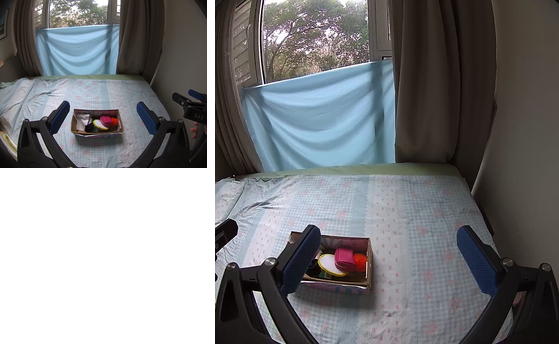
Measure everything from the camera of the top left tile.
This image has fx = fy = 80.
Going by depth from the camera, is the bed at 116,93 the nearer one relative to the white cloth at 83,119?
no
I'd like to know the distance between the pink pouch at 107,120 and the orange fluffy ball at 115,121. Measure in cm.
Around 6.5 centimetres.
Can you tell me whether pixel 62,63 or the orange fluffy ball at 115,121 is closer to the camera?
Going with the orange fluffy ball at 115,121.
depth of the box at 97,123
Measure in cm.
I'd estimate 46.7 centimetres.
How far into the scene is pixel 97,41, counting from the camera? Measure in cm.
Estimated at 97.5 centimetres.
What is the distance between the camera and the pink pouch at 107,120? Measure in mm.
Around 466 millimetres.
